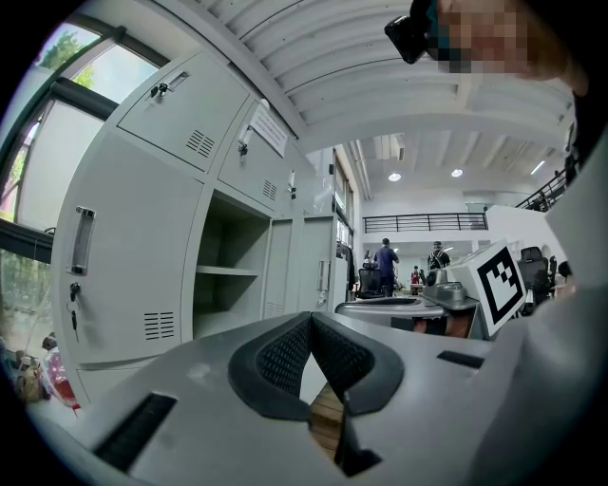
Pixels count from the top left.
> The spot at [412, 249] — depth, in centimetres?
509.0 cm
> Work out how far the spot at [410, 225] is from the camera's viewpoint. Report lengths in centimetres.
524.9 cm
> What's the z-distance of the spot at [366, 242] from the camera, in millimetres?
5952 mm
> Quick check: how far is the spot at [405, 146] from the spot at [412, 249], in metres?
3.852 m
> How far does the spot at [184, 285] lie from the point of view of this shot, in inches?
10.4 in
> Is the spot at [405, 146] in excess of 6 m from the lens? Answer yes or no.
no
